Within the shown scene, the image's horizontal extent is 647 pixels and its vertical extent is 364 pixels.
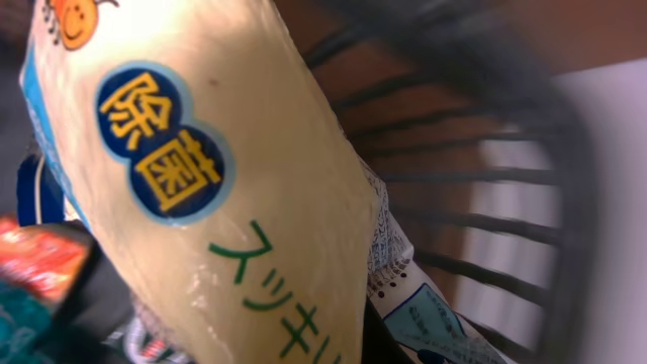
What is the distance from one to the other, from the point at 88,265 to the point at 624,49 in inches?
25.17

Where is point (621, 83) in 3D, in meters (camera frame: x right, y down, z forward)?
(0.383, -0.128, 0.422)

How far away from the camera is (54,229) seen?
0.226 metres

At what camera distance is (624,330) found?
0.374m

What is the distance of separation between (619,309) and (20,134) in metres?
0.611

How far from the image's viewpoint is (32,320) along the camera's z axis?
0.704ft

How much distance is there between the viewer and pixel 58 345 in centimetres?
23.4

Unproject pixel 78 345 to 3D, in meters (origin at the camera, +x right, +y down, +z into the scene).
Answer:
(-0.194, 0.127, 0.254)

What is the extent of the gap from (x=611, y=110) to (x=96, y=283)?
1.988ft

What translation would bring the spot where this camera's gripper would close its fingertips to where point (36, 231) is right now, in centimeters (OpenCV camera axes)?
(-19.5, -0.1, 12.5)

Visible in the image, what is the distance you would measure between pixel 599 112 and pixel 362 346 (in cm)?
53.2

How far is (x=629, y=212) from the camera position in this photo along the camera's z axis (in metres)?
0.390

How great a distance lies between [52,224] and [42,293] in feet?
0.156

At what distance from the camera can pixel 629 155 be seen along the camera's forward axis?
1.313 feet

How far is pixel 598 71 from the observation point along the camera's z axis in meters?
0.445

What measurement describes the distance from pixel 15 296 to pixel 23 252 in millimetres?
28

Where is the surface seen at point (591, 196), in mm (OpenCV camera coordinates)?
(350, 19, 428)

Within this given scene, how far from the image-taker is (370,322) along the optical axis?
69 millimetres

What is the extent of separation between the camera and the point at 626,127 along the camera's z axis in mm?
408
